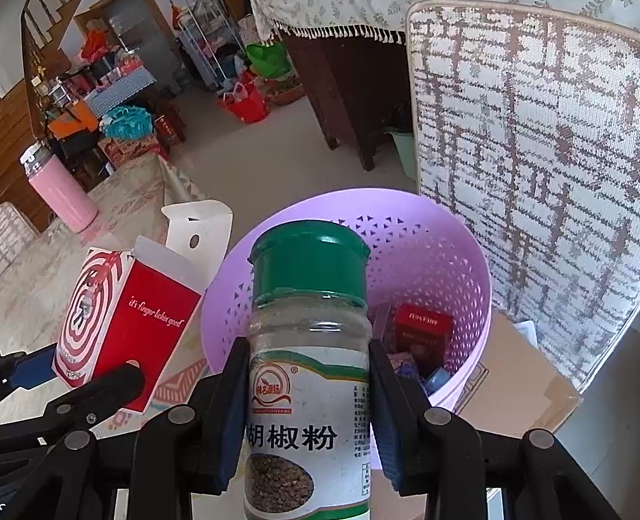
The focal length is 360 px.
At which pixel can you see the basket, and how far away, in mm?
(428, 238), 302 mm

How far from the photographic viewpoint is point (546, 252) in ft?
1.288

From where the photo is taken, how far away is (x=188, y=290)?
17.8 centimetres

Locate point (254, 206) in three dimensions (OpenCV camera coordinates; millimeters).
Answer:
(-334, -274, 1790)

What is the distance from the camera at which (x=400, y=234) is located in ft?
1.059

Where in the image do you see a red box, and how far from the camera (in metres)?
[422,328], 0.324 metres

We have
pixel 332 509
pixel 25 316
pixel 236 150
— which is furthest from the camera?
pixel 236 150

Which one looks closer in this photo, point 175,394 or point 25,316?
point 175,394

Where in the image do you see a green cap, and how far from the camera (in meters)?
(310, 266), 0.106 meters

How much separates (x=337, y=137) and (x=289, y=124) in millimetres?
727

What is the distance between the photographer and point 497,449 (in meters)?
0.069

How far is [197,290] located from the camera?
18.4 centimetres

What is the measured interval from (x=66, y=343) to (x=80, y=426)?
0.185ft

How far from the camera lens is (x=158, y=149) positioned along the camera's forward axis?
2.471 meters

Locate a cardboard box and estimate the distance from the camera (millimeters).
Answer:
(515, 377), 388 millimeters

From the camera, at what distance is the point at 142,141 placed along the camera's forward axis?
2.360 meters

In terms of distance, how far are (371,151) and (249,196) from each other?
0.697m

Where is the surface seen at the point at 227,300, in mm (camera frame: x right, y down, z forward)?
(-77, 34, 289)

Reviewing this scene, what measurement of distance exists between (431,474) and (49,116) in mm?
3098

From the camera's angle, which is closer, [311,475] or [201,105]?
[311,475]

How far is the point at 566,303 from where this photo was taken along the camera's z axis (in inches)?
15.41
